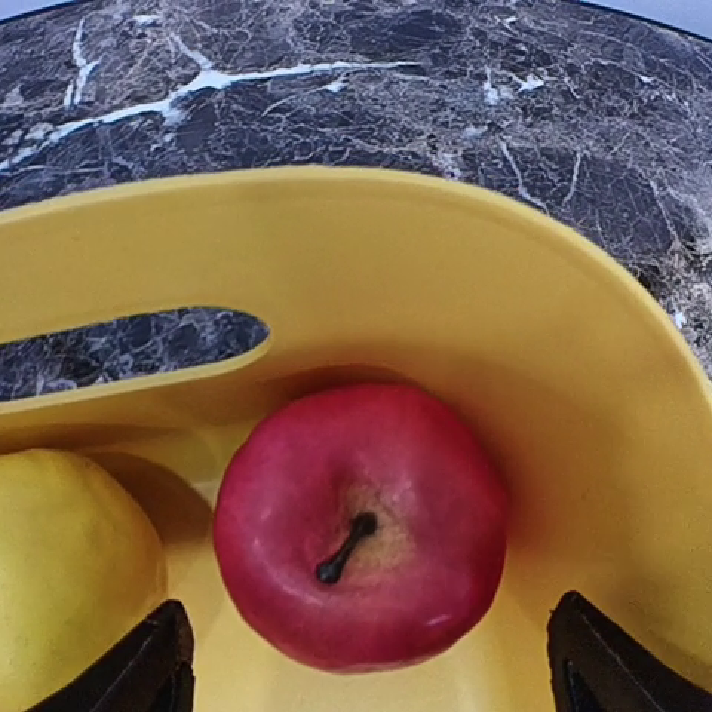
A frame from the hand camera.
* **the red apple camera range:** 0.103 meters
* **fingertips → the yellow lemon:** 0.073 meters
* **pre-approach fingertip alignment for the red apple:** Left by 0.003 meters / up by 0.012 meters
